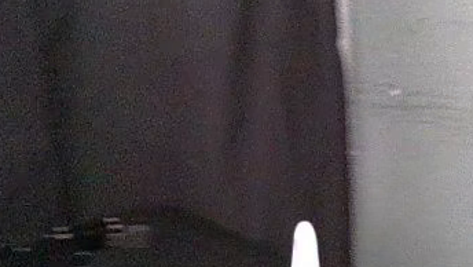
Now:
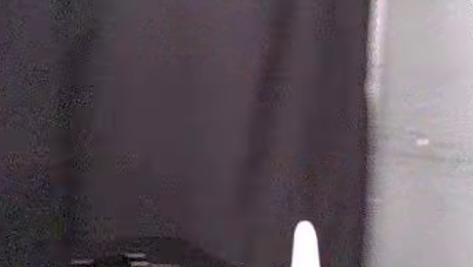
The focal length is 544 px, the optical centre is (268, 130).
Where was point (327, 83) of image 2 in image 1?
[300, 43]
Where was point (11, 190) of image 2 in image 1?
[6, 171]
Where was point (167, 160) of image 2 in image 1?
[151, 131]
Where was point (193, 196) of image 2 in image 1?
[180, 163]
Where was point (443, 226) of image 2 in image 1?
[419, 171]
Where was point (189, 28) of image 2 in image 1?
[159, 2]
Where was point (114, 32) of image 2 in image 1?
[87, 13]
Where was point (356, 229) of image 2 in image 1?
[339, 181]
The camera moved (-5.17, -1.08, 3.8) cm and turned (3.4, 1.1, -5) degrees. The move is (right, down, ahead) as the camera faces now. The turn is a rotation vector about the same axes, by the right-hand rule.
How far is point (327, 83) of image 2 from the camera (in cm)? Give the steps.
Match in image 1: (300, 43)
Lens distortion: small
Without the rotation = (300, 43) rotated by (-3.4, -1.1, 5) degrees = (295, 78)
Disparity in x = 295 - 327 = -32 px
Pixels from centre = 295 - 268 = 27 px
Depth = (focal length × move right - pixels from centre × move ahead) / disparity = (544 × (-5.17) - 27 × 3.8) / (-32) = (-2812.48 - 102.6) / (-32) = -2915.08 / (-32) = 91.1 cm
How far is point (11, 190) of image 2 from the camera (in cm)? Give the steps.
Match in image 1: (6, 171)
Lens distortion: small
Without the rotation = (6, 171) rotated by (-3.4, -1.1, 5) degrees = (-12, 180)
Disparity in x = -12 - 11 = -23 px
Pixels from centre = -12 - 268 = -280 px
Depth = (focal length × move right - pixels from centre × move ahead) / disparity = (544 × (-5.17) - (-280) × 3.8) / (-23) = (-2812.48 - (-1064)) / (-23) = -1748.48 / (-23) = 76.0 cm
